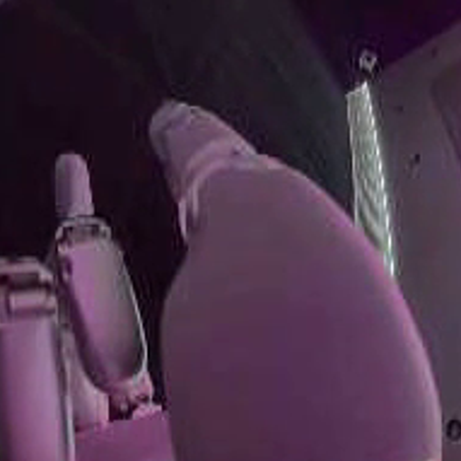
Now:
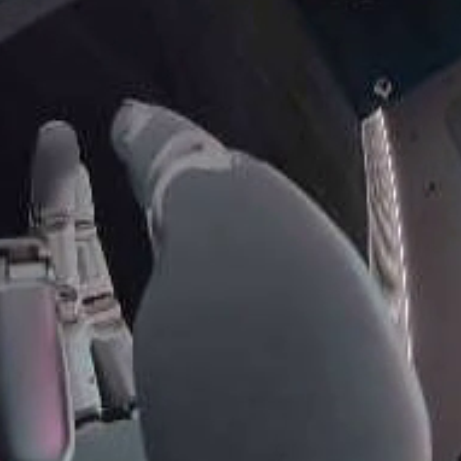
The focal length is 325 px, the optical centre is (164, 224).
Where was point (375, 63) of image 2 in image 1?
[359, 36]
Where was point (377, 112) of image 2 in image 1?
[362, 85]
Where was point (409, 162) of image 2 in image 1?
[394, 134]
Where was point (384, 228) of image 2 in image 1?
[370, 199]
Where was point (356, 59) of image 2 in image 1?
[340, 31]
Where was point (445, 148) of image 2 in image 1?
[430, 120]
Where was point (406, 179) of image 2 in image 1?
[391, 151]
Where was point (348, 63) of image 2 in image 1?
[333, 36]
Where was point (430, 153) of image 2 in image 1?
[416, 125]
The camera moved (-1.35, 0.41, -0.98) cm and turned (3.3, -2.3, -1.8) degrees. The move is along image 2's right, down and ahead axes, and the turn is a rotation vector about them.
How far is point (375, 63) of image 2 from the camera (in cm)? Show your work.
Same point in image 1: (359, 36)
Lens distortion: too large to triangulate
Depth ~ 244.4 cm
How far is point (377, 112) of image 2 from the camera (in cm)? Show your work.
Same point in image 1: (362, 85)
Lens distortion: too large to triangulate
Depth ~ 263.4 cm
